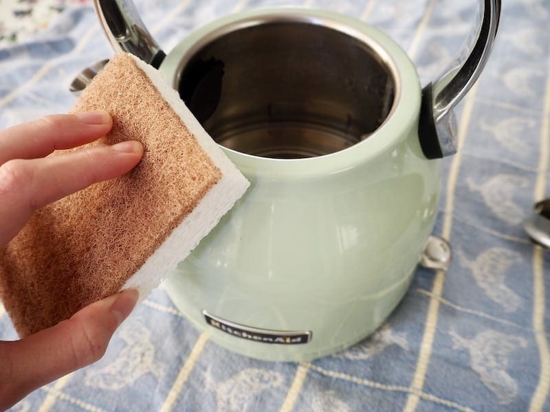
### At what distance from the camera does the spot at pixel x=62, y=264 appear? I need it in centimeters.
Roughly 39.2 centimeters

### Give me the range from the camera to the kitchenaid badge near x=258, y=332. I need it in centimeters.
Roughly 42.3 centimeters

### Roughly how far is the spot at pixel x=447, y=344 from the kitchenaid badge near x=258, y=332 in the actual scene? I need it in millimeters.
Roughly 121 millimeters

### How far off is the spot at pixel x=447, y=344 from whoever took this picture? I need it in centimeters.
Roughly 46.8 centimeters

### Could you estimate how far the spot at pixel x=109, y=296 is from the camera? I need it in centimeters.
Roughly 37.2 centimeters

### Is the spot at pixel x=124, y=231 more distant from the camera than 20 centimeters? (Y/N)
Y

